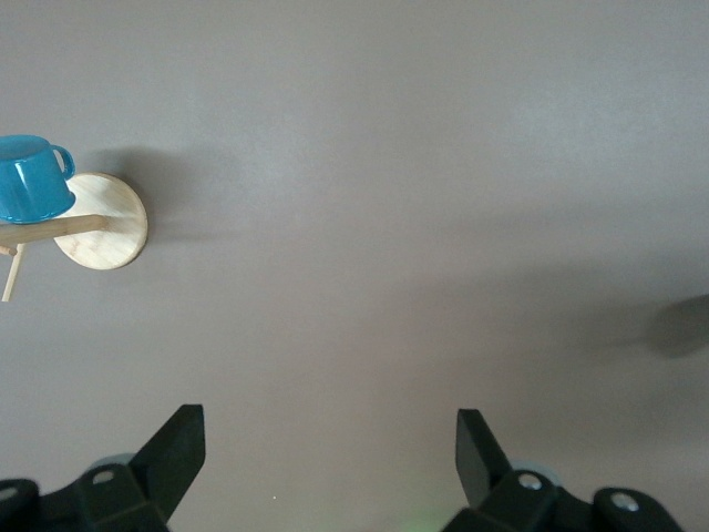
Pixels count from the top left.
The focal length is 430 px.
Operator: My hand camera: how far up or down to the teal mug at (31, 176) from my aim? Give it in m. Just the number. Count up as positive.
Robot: 0.133
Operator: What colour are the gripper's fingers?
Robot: The gripper's fingers are black.
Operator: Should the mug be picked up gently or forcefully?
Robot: Gently
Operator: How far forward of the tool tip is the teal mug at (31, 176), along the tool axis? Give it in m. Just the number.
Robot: 0.279
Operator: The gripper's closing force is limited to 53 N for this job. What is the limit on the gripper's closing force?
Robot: 53 N
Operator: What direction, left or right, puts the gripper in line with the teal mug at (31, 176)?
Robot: left
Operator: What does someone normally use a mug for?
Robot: Drinking
